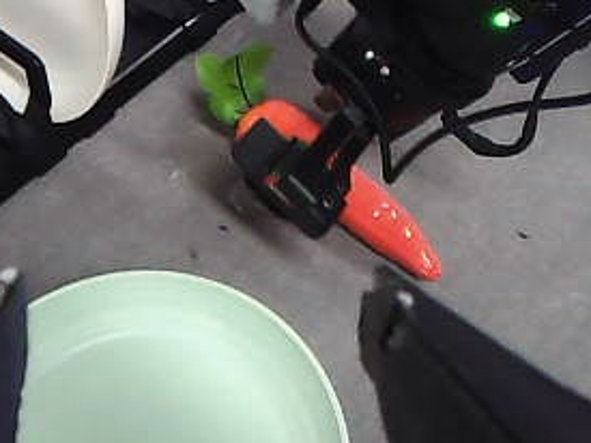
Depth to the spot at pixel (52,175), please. Approx. 579 millimetres.
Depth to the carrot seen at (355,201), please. Approx. 540 millimetres.
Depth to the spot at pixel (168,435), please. Approx. 486 millimetres.
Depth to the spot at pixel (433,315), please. Approx. 117 millimetres.
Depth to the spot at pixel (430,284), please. Approx. 542 millimetres.
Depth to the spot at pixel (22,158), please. Approx. 560 millimetres.
